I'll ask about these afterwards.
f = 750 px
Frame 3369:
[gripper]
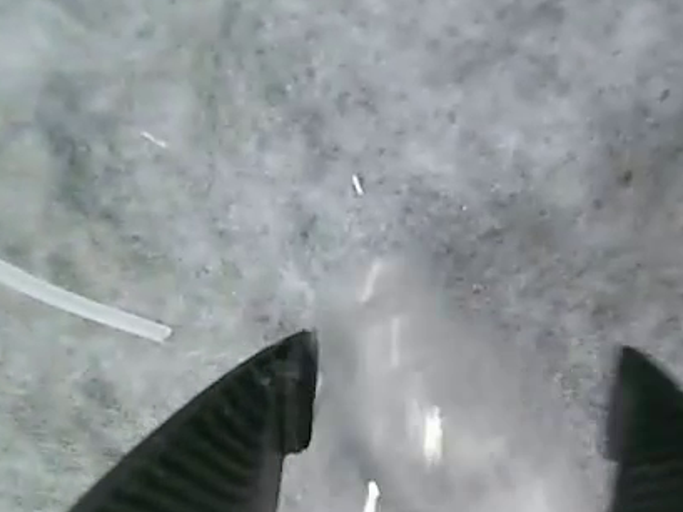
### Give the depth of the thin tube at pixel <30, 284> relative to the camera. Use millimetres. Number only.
141

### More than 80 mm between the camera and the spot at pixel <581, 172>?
Yep.

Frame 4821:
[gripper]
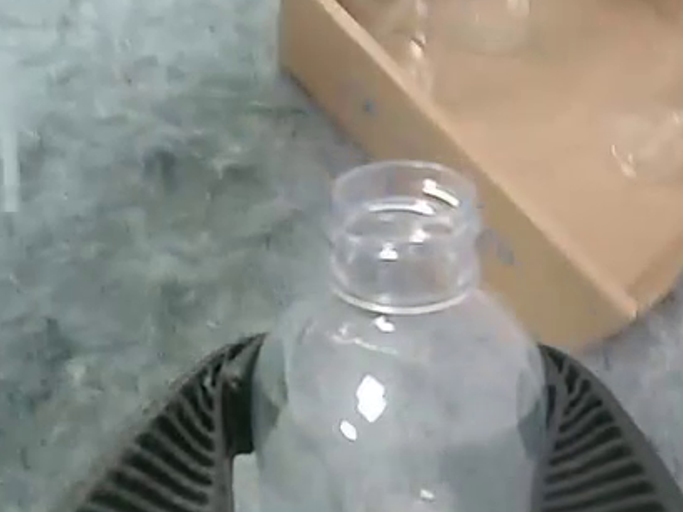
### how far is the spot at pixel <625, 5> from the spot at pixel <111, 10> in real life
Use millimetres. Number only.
220

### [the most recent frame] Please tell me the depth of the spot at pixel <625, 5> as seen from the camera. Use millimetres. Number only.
329

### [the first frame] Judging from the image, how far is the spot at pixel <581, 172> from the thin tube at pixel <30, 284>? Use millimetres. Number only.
99

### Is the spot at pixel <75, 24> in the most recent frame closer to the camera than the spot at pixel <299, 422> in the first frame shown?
Nope.

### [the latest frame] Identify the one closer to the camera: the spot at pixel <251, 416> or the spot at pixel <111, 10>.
spot at pixel <251, 416>

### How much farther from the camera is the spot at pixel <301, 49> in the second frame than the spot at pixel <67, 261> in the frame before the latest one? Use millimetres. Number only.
138

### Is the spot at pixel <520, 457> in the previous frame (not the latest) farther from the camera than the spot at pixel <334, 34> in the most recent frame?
Nope.

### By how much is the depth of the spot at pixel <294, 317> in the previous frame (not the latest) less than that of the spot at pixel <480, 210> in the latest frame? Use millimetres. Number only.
99

